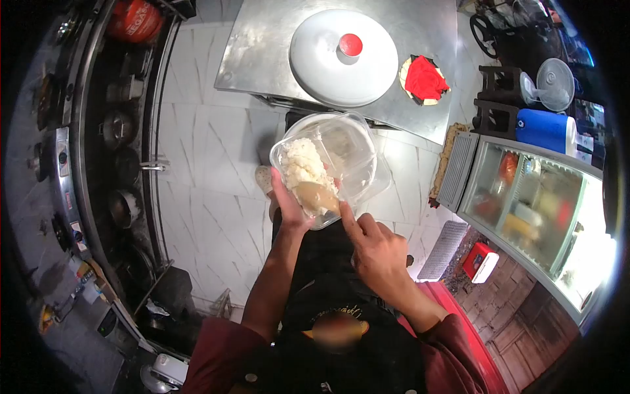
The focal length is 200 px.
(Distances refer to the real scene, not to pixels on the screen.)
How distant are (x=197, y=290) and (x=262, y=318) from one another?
178.8cm

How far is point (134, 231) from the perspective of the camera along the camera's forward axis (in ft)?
3.432

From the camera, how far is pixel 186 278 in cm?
149.1

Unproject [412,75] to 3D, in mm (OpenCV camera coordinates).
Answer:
(265, -306, 431)

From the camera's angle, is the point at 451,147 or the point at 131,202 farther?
the point at 451,147

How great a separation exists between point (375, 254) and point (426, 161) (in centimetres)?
135.0

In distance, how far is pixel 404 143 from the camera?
129.6cm

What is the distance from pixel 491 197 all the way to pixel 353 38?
4.107 ft

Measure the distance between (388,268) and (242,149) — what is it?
47.04 inches

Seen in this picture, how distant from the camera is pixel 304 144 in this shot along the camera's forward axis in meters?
0.380

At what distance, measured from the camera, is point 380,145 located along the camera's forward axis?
1.304 meters

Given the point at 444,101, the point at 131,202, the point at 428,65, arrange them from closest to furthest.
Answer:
the point at 428,65 → the point at 444,101 → the point at 131,202

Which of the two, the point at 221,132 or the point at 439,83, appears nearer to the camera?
the point at 439,83

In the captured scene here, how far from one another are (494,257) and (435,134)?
7.934 ft

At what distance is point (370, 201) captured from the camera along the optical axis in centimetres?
140.6

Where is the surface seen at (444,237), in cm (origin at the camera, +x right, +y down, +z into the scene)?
(120.5, 44.3, 153.5)

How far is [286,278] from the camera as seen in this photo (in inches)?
15.54

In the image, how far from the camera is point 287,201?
0.375 m

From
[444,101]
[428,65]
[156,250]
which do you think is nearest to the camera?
[428,65]

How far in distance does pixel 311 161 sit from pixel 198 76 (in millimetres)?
1238

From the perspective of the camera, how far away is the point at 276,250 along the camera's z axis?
0.388 metres

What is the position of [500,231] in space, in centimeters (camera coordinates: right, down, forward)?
(112.3, 25.4, 79.4)
